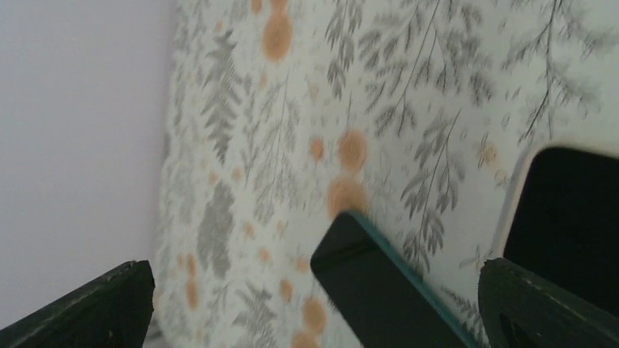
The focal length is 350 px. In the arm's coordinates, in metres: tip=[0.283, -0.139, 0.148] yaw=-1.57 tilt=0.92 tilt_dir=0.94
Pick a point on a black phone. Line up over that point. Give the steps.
Black phone: pixel (579, 232)
Going straight down, the gripper lands at: (500, 222)
Error right in the image ~ 0.036 m
Error up in the image ~ -0.001 m
Image right, in the arm's axes = (cos(yaw), sin(yaw)) = (cos(-1.57), sin(-1.57)) = (0.001, -1.000)
Image up, in the arm's axes = (-sin(yaw), cos(yaw)) = (1.000, 0.001)
Move = error right * image right + error up * image up = 0.036 * (0.001, -1.000) + (-0.001) * (1.000, 0.001) = (-0.001, -0.036) m
New position = tip + move = (0.283, -0.139) + (-0.001, -0.036) = (0.282, -0.175) m
Length of the move = sqrt((-0.001)**2 + (-0.036)**2) = 0.036 m
Lined up already (within 0.02 m)? 0.036 >= 0.02, so no
